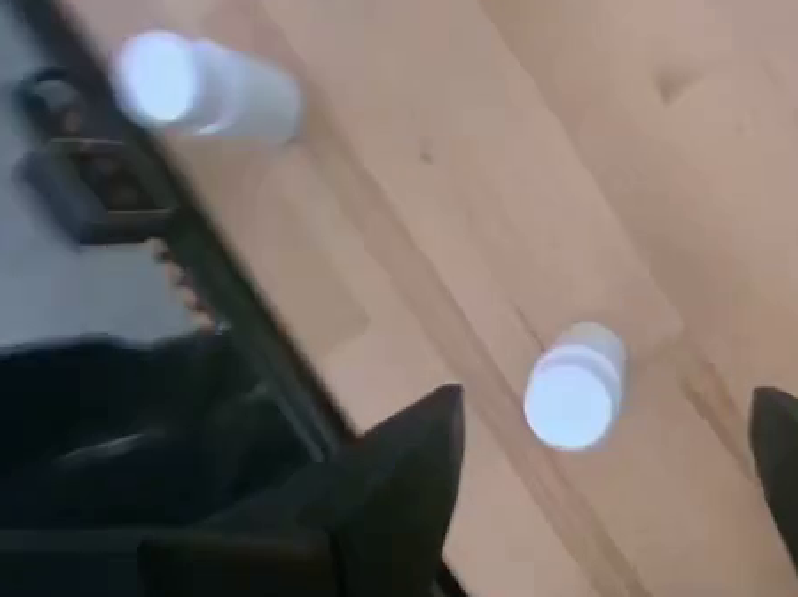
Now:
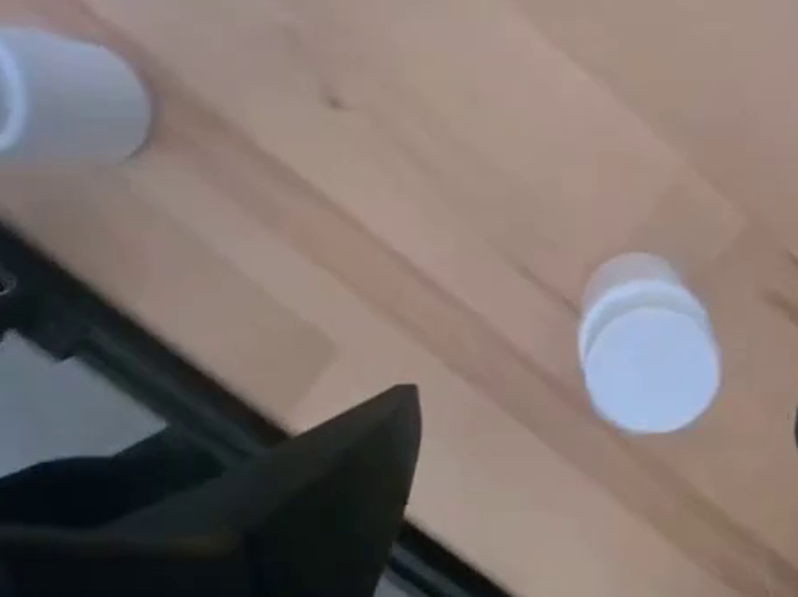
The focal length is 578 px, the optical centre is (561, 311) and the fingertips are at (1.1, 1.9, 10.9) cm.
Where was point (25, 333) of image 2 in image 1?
[167, 243]
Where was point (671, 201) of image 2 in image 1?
[633, 295]
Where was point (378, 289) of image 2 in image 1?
[413, 291]
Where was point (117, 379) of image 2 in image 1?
[200, 291]
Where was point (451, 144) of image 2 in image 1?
[494, 207]
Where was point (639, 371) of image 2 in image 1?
[558, 403]
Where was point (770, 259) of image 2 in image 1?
[691, 357]
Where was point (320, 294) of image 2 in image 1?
[372, 282]
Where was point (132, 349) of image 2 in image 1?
[225, 273]
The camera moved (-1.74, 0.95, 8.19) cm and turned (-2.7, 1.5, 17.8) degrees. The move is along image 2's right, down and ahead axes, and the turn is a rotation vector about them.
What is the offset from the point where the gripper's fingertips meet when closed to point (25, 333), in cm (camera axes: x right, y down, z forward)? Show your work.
In image 1: (167, 243)
Lens distortion: small
Without the rotation = (167, 243) rotated by (2.7, -1.5, -17.8) degrees = (138, 343)
Shift in x = 138 - 25 = 113 px
Pixels from centre = 138 - 561 = -423 px
Depth = (focal length × move right - pixels from centre × move ahead) / shift = (578 × (-1.74) - (-423) × 8.19) / 113 = (-1005.72 - (-3464.37)) / 113 = 2458.65 / 113 = 21.8 cm
Right of the camera ≈ -20.5 cm
Down from the camera ≈ 0.9 cm
From the fingertips = (right, down, depth) - fingertips = (-20.5, 0.9, 21.8) - (1.1, 1.9, 10.9) = (-21.6, -1.0, 10.9) cm
Would the fingertips close on that exact spot? no
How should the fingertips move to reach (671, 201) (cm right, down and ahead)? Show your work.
In image 1: (633, 295)
Lens distortion: small
Without the rotation = (633, 295) rotated by (2.7, -1.5, -17.8) degrees = (606, 249)
Shift in x = 606 - 671 = -65 px
Pixels from centre = 606 - 561 = 45 px
Depth = (focal length × move right - pixels from centre × move ahead) / shift = (578 × (-1.74) - 45 × 8.19) / (-65) = (-1005.72 - 368.55) / (-65) = -1374.27 / (-65) = 21.1 cm
Right of the camera = (x - centre x) × depth / focal length = (671 - 561) × 21.1 / 578 = 4.0 cm
Down from the camera = (y - centre y) × depth / focal length = (201 - 311) × 21.1 / 578 = -4.0 cm
From the fingertips = (right, down, depth) - fingertips = (4.0, -4.0, 21.1) - (1.1, 1.9, 10.9) = (2.9, -5.9, 10.2) cm
Would the fingertips close on that exact spot? no
